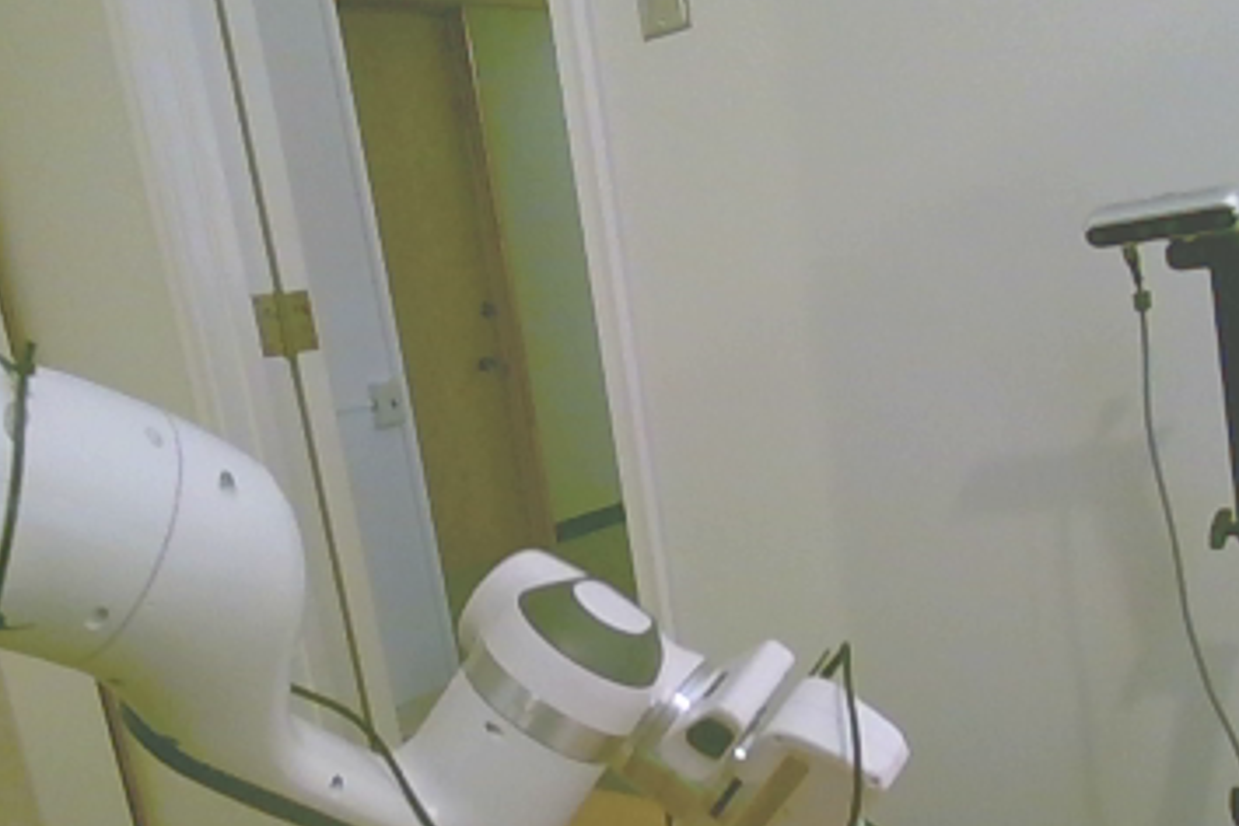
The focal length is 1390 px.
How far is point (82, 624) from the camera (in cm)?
53.6
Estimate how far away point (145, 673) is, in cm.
55.7
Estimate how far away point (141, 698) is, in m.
0.573
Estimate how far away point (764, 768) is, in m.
0.775
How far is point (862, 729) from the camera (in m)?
0.741
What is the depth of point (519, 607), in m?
0.710
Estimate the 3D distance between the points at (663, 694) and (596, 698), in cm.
8.9
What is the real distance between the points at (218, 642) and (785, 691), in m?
0.315
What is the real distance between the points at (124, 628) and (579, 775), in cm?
25.4
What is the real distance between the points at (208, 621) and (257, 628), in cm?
2.3
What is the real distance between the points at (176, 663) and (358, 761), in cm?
15.3
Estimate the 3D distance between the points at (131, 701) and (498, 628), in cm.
19.1
